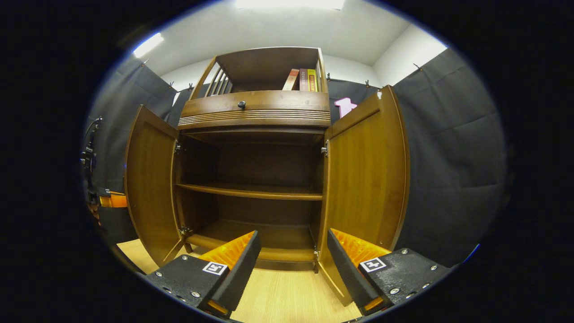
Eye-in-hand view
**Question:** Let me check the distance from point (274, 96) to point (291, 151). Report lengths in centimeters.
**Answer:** About 39.9 cm, straight-line.

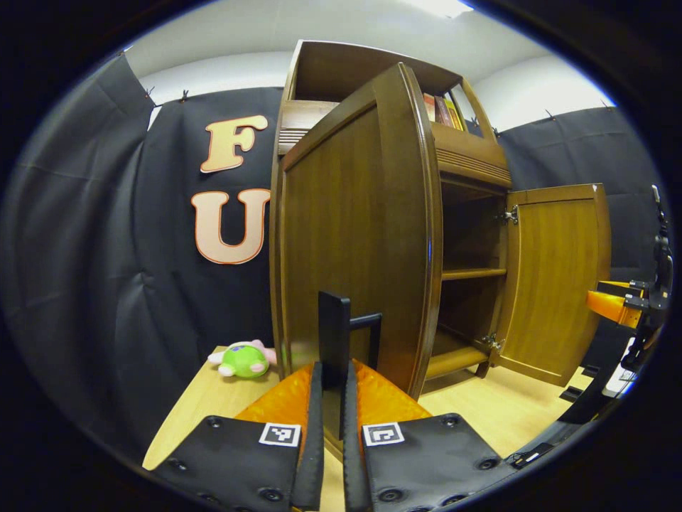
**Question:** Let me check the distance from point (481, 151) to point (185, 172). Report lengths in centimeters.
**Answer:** About 103.7 cm, straight-line.

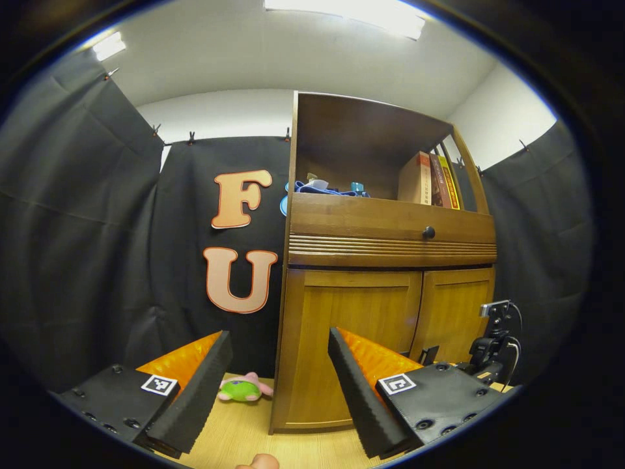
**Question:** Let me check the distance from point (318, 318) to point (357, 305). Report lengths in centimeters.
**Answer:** About 7.5 cm, straight-line.

